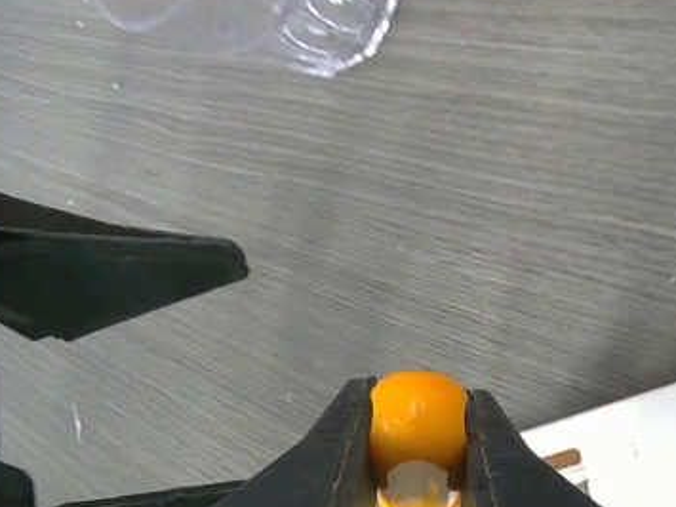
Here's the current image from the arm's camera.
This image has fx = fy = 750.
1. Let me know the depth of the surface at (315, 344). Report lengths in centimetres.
Approx. 31.5 cm
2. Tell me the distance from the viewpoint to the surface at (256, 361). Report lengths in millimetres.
Approx. 339 mm
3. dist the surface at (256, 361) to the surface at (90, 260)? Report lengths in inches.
Approx. 4.9 in
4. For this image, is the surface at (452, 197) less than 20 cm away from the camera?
Nope
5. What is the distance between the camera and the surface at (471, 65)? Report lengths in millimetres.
Approx. 273 mm
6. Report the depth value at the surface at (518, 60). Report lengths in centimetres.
Approx. 26.0 cm
